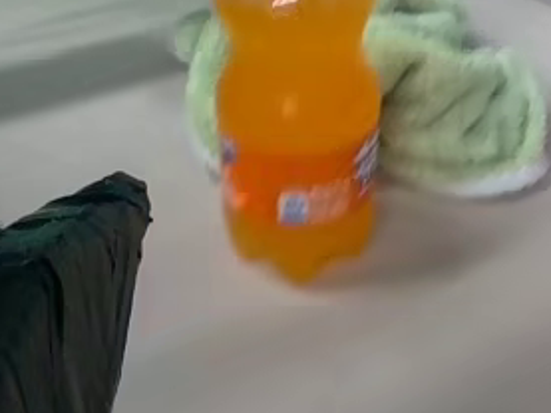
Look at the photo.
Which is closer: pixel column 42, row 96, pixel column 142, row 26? pixel column 42, row 96
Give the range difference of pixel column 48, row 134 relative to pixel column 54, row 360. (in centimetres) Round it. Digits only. 32
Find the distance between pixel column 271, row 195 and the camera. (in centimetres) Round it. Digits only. 29
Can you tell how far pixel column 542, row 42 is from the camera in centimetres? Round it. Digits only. 47
